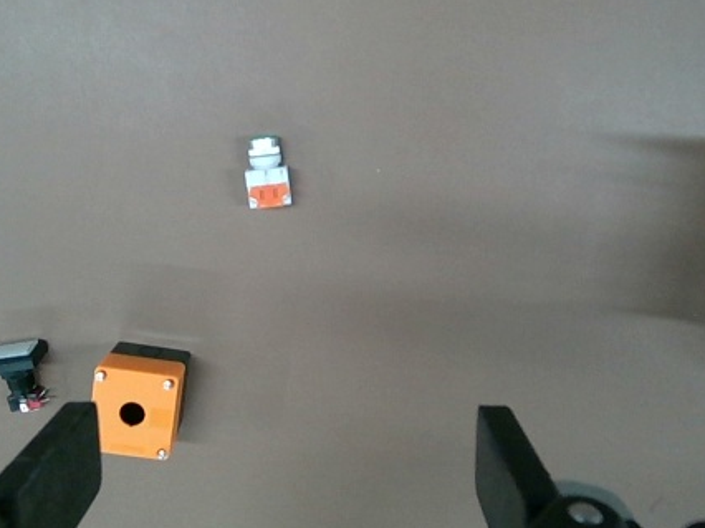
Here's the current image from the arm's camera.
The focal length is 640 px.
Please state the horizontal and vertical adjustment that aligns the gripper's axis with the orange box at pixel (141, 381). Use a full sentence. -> The sideways and vertical offset from the gripper's axis to the orange box at pixel (141, 381) is 15.0 centimetres to the left and 12.7 centimetres down.
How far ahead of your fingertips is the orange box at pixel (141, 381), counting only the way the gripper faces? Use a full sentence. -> The gripper's remaining advance to be level with the orange box at pixel (141, 381) is 37.3 centimetres.
